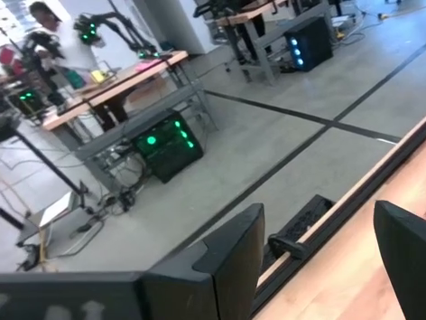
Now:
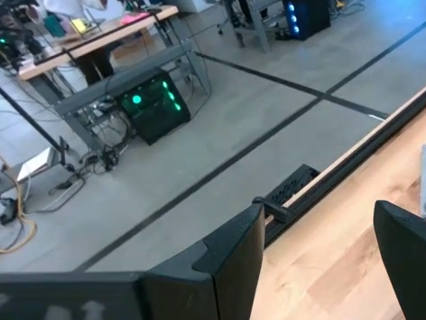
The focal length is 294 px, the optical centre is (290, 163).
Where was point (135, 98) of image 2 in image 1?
[150, 139]
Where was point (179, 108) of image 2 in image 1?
[191, 145]
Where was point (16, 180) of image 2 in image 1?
[39, 226]
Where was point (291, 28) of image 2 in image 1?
[295, 61]
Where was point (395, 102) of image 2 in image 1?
[404, 124]
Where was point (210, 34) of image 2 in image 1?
[218, 73]
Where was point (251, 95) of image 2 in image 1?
[260, 128]
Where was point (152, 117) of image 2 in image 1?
[166, 155]
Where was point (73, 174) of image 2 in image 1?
[92, 216]
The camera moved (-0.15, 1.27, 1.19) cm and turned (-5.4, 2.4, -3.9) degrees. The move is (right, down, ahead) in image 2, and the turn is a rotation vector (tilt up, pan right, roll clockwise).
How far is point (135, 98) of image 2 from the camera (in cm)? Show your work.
Same point in image 1: (150, 139)
Lens distortion: small
Without the rotation = (150, 139) rotated by (5.4, -2.4, 3.9) degrees = (135, 100)
Parallax in y = 100 - 98 = 2 px, too small to triangulate
Depth ≈ 238.0 cm
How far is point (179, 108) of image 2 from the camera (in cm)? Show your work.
Same point in image 1: (191, 145)
Lens distortion: small
Without the rotation = (191, 145) rotated by (5.4, -2.4, 3.9) degrees = (178, 109)
Parallax in x = 178 - 179 = -1 px, too small to triangulate
Depth ≈ 261.4 cm
